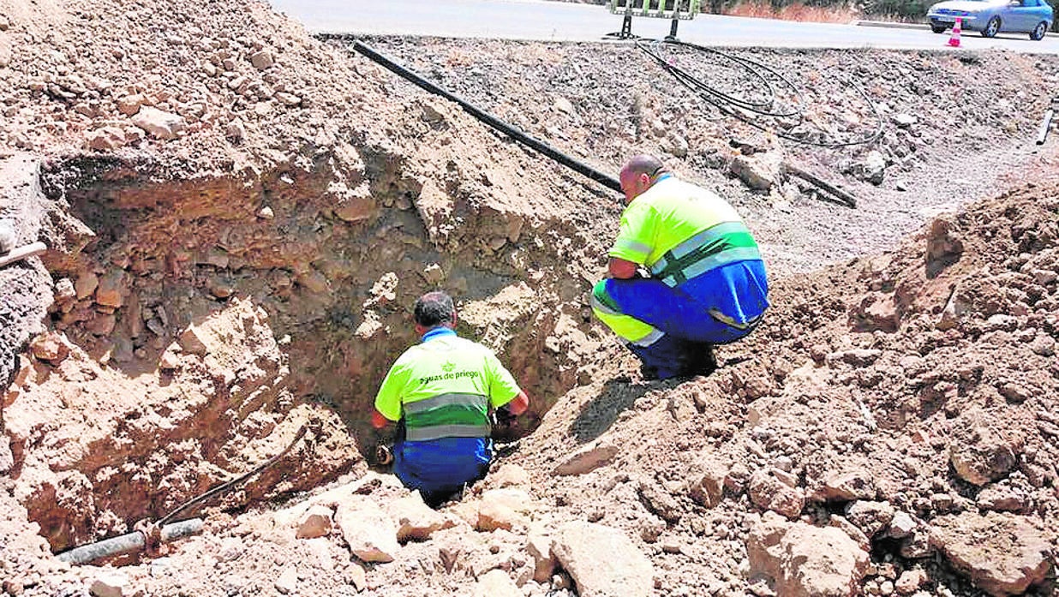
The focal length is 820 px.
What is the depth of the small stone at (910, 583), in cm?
263.5
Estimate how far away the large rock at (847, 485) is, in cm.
290.6
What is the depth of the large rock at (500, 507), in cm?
337.7
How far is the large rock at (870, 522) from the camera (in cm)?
279.9
